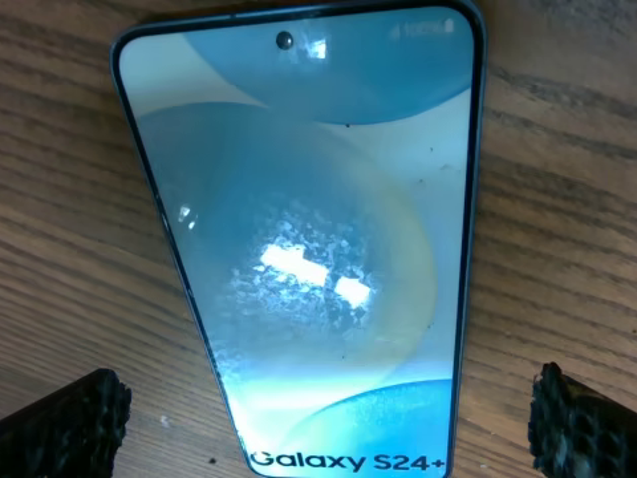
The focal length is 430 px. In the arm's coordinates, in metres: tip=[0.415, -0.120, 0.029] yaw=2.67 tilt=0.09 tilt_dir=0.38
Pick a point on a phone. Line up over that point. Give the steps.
Phone: at (303, 108)
Going straight down, the gripper lands at: (335, 313)
Error right in the picture ≈ -0.007 m
Error up in the picture ≈ 0.056 m
Picture right, in the arm's axes = (cos(yaw), sin(yaw)) = (cos(2.67), sin(2.67)) = (-0.891, 0.454)
Picture up, in the arm's axes = (-sin(yaw), cos(yaw)) = (-0.454, -0.891)
Move = error right · picture right + error up · picture up = -0.007 · (-0.891, 0.454) + 0.056 · (-0.454, -0.891) = (-0.019, -0.053) m
New position = tip + move = (0.415, -0.120) + (-0.019, -0.053) = (0.396, -0.173) m
Length of the move = √((-0.019)² + (-0.053)²) = 0.056 m
Lined up before moving (within 0.02 m)? 0.056 ≥ 0.02, so no
